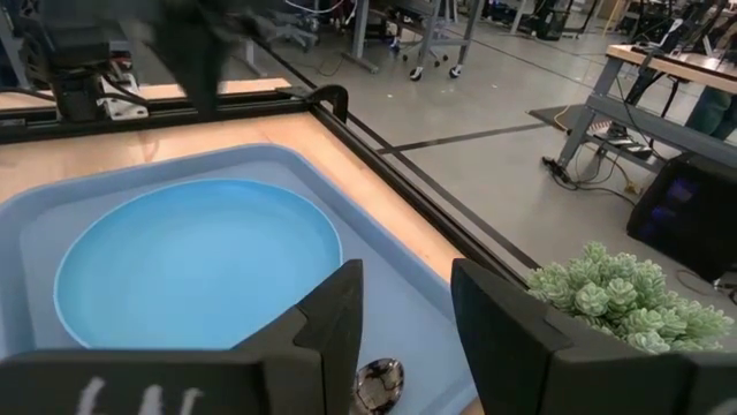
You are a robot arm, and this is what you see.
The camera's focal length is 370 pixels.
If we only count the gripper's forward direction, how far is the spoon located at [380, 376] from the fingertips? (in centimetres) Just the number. 13.1
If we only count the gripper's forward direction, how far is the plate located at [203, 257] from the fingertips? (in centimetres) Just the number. 24.9
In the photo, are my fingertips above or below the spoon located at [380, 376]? above
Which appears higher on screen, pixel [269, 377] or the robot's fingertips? the robot's fingertips
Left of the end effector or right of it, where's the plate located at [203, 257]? left
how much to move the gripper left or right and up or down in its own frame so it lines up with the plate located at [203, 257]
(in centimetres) left by 18.6, then down by 12.8
